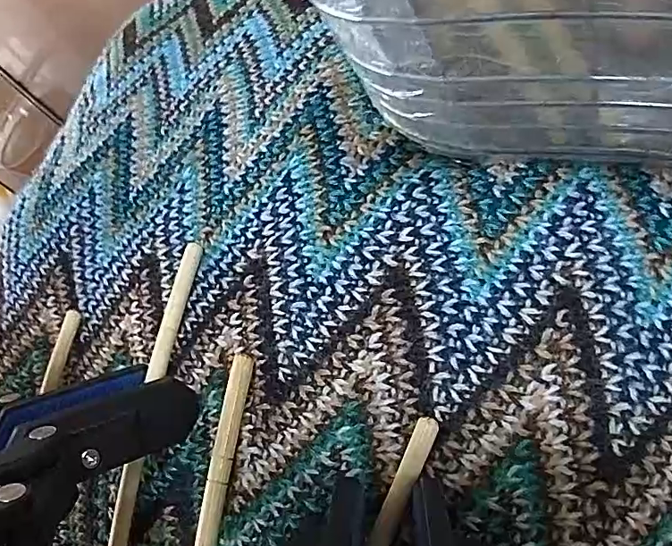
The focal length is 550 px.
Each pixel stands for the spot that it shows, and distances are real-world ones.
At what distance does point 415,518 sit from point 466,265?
0.208ft

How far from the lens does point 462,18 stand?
0.332ft

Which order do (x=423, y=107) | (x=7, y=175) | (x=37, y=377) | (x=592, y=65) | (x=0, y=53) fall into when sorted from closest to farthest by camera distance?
(x=592, y=65)
(x=423, y=107)
(x=37, y=377)
(x=0, y=53)
(x=7, y=175)

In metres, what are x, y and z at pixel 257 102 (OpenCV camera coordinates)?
(-0.029, -0.062, 0.192)

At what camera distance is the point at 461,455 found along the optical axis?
0.115 metres

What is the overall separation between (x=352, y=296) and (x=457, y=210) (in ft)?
0.117

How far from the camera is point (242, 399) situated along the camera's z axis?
14.1 cm

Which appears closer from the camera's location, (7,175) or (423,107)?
(423,107)

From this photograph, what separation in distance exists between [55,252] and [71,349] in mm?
41

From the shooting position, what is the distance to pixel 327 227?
6.08 inches

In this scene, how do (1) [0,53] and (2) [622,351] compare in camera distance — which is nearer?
(2) [622,351]

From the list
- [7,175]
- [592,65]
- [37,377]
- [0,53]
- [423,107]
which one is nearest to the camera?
[592,65]

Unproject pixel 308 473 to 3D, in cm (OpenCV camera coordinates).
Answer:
(-0.7, 4.8, 12.8)

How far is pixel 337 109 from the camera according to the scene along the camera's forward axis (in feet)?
0.571

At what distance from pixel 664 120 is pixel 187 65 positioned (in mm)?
188

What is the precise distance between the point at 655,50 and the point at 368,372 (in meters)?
0.098

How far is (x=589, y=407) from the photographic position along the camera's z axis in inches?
4.25

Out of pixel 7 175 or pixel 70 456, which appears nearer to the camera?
pixel 70 456

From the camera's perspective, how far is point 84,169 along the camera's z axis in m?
0.208

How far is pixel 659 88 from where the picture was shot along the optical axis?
0.099 metres

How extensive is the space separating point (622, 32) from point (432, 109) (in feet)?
0.181

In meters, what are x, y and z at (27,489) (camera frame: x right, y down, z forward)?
(-0.059, 0.038, 0.086)

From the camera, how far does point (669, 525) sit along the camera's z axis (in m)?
0.090
